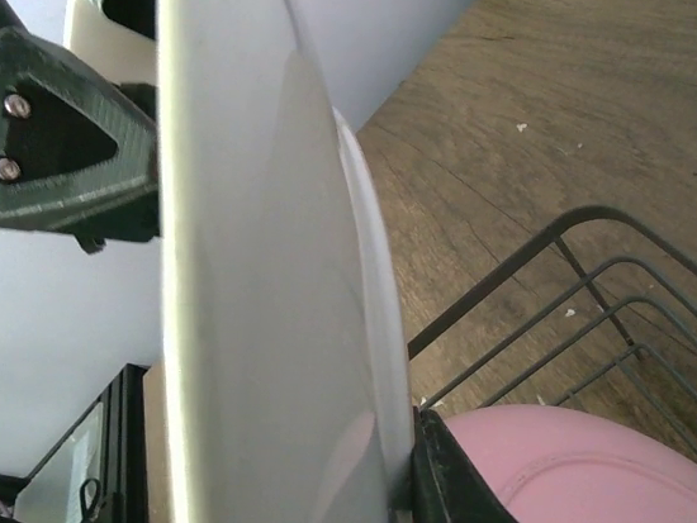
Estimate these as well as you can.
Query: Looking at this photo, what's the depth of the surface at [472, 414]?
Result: It's 0.192 meters away.
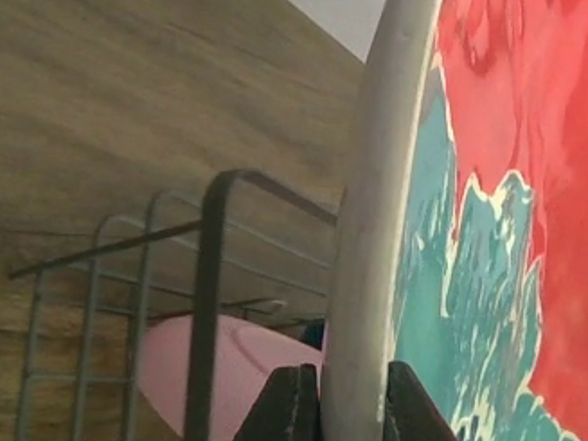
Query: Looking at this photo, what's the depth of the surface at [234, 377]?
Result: It's 0.298 meters away.
